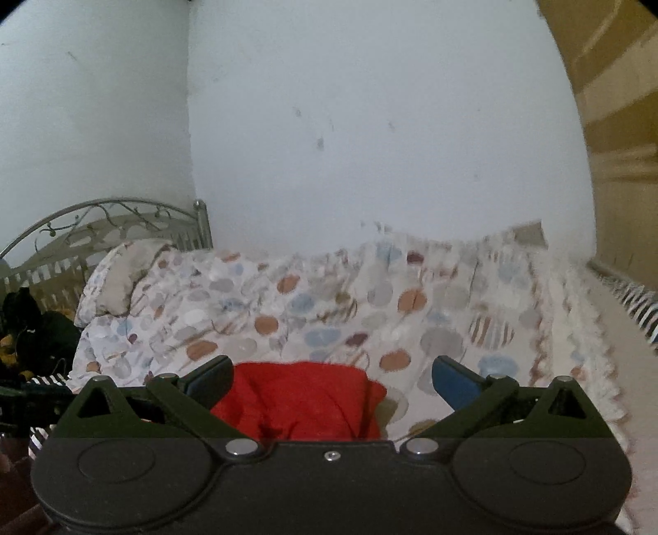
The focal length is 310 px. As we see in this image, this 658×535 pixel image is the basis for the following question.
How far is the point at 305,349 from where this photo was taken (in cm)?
51.9

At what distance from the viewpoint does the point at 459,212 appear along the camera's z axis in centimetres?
131.0

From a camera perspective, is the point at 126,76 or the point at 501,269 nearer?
the point at 501,269

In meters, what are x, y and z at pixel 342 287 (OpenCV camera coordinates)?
(0.022, 0.007, 0.666)

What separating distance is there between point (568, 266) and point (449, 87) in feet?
3.525

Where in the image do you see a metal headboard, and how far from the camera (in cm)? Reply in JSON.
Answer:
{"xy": [103, 222], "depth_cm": 124.5}

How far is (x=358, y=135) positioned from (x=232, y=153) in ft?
2.673

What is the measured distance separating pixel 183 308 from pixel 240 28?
76.70 inches

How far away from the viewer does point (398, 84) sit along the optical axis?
1.242 m

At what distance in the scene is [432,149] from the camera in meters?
1.278

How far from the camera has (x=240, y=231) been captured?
1.837m

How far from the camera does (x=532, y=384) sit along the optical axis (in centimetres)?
31.0

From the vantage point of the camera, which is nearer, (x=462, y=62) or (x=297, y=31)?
(x=462, y=62)

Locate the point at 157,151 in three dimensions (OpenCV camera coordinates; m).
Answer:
(-1.094, -0.826, 1.565)

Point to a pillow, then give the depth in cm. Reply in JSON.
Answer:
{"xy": [123, 275], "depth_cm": 84.4}

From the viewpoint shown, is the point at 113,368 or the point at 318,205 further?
the point at 318,205

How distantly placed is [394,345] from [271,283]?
37.3 cm

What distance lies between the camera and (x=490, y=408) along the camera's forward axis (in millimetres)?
70

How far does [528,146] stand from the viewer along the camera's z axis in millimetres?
1081
